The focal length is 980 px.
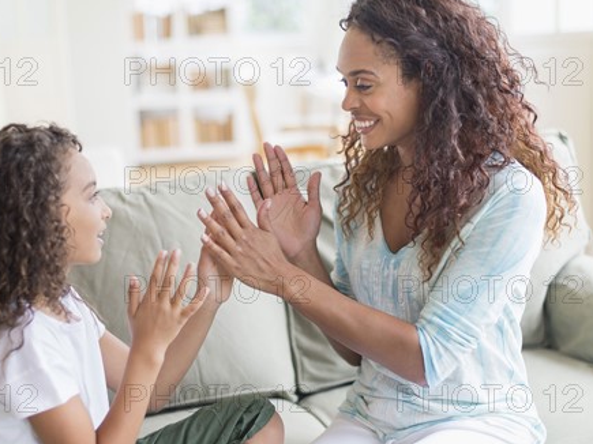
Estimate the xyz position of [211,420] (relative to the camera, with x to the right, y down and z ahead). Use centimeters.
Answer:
(-14, 33, 162)

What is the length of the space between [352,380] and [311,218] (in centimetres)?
52

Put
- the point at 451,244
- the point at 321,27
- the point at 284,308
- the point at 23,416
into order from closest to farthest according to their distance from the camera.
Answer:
the point at 23,416, the point at 451,244, the point at 284,308, the point at 321,27

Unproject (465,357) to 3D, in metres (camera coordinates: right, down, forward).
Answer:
(0.27, 0.21, 1.55)

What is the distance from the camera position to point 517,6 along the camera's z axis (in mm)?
5084

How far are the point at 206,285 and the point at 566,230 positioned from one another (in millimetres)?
987

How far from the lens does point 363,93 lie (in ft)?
5.06

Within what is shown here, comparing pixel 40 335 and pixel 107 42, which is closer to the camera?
pixel 40 335

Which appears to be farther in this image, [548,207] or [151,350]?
[548,207]

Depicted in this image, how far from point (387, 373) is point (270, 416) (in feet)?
0.71

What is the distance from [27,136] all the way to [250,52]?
6.71m

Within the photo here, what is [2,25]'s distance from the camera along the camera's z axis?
643 cm

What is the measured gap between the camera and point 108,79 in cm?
691

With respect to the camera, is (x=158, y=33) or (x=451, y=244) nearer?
(x=451, y=244)

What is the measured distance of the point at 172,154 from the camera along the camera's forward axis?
773cm

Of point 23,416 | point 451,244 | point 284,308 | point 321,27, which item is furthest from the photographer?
point 321,27

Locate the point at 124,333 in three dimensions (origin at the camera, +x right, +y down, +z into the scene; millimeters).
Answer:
(-330, 214, 1875)

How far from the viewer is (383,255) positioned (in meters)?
1.62

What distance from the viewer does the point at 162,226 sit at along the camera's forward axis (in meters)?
1.98

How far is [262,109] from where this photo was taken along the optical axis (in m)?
8.04

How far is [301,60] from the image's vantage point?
25.4ft

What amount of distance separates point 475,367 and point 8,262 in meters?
0.74

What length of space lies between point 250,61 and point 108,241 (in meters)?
5.70
